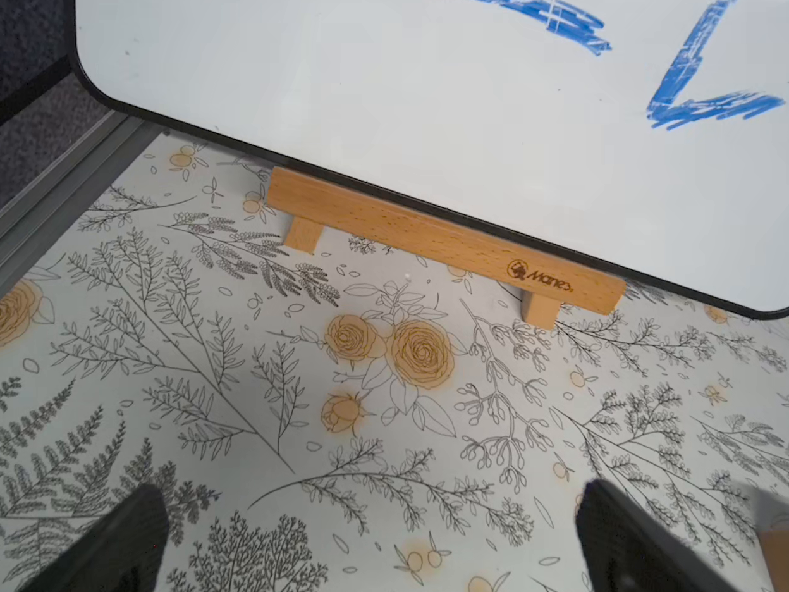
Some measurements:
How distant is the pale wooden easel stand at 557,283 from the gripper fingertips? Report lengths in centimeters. about 16.8 cm
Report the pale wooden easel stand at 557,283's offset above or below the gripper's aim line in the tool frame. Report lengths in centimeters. down 2.4 cm
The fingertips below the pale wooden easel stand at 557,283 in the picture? yes
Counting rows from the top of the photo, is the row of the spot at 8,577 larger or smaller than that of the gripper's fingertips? larger
